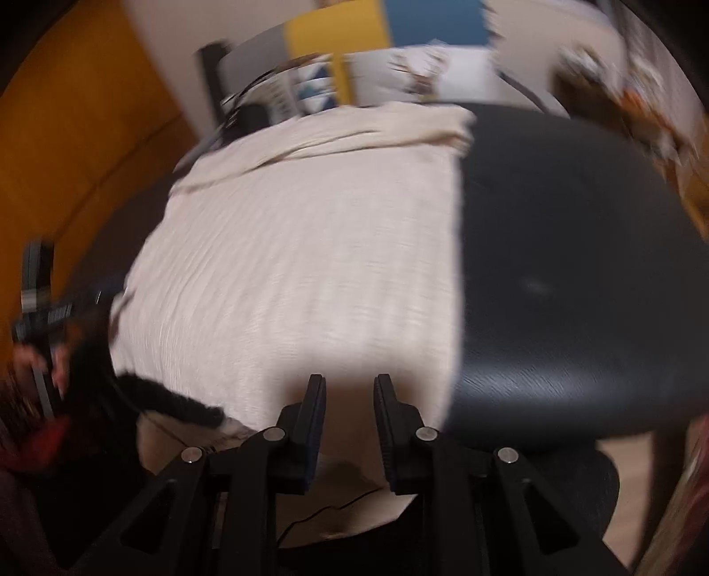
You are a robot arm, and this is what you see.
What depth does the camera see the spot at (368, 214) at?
In this image, the depth of the spot at (368, 214) is roughly 8.8 inches.
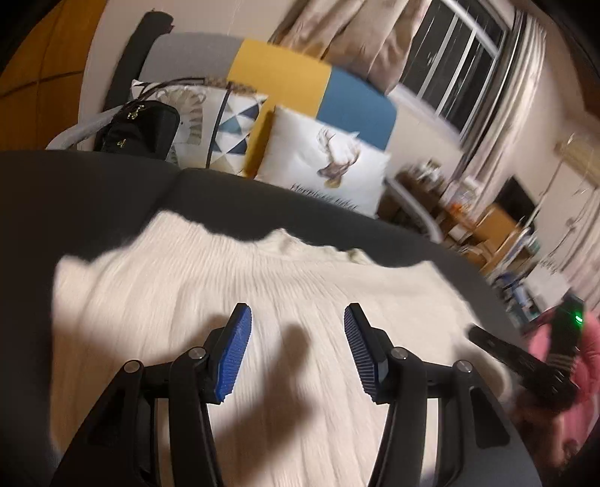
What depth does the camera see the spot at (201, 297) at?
In this image, the depth of the spot at (201, 297) is roughly 6.4 inches.
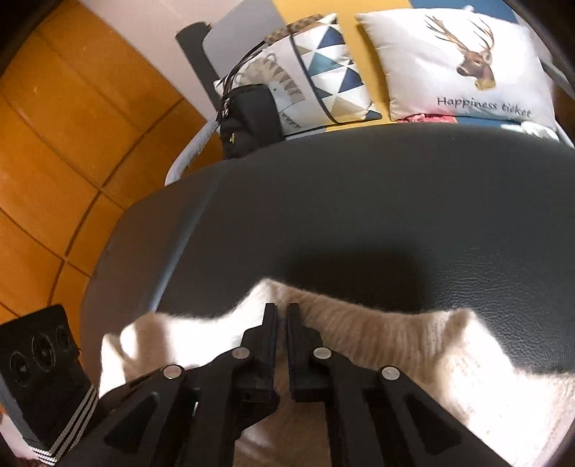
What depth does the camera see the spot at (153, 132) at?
In this image, the depth of the spot at (153, 132) is roughly 37.0 inches.
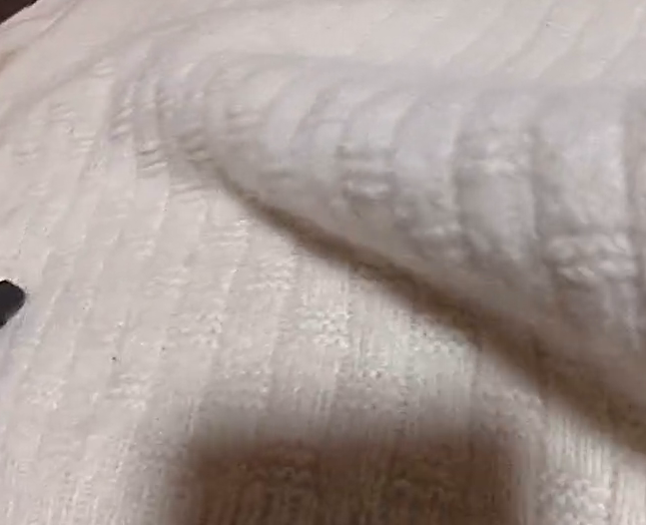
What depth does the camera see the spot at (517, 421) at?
In this image, the depth of the spot at (517, 421) is roughly 4.8 inches.
